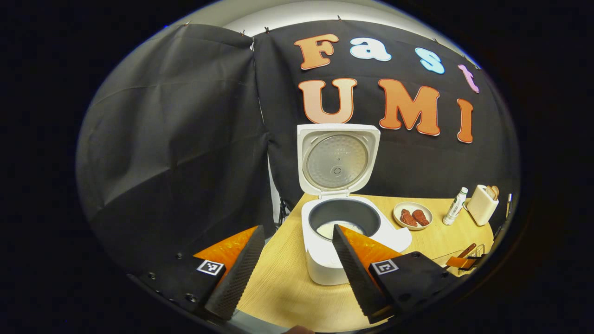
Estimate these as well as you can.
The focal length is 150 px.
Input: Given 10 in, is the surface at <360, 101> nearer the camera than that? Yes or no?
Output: no
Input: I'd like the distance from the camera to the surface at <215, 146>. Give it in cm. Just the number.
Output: 62.1
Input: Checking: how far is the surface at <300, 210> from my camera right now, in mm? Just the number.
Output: 687
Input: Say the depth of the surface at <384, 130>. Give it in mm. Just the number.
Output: 626
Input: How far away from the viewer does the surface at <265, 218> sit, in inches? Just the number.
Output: 44.5
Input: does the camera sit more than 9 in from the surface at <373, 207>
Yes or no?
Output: yes
